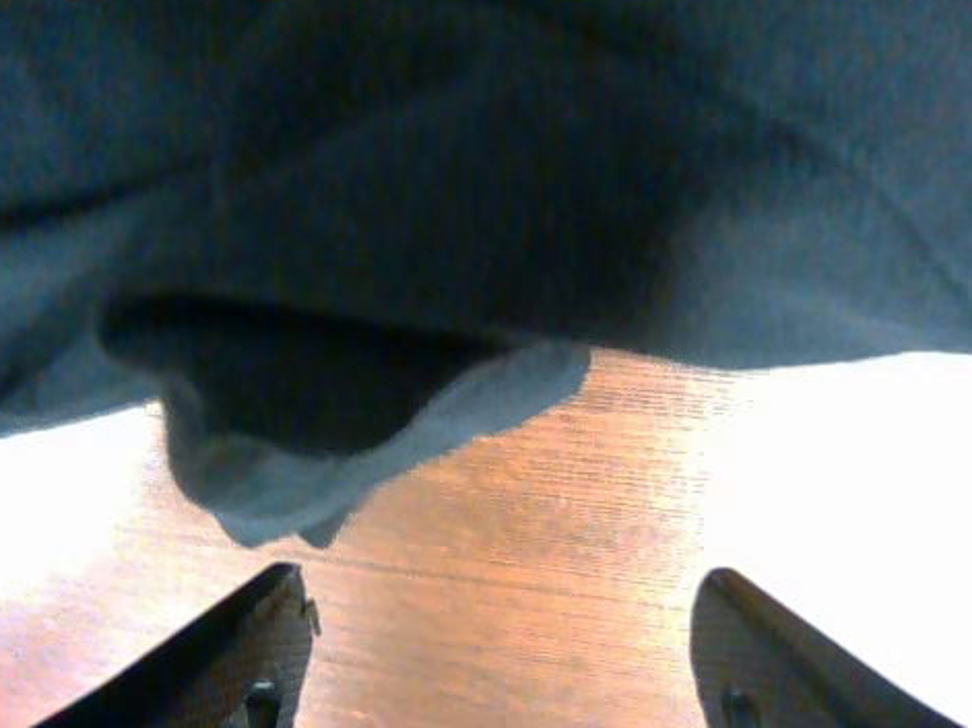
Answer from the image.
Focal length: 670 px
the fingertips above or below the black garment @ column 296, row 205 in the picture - below
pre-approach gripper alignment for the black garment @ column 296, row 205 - left by 0.042 m; up by 0.042 m
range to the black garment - 0.136 m
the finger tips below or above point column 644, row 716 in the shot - above
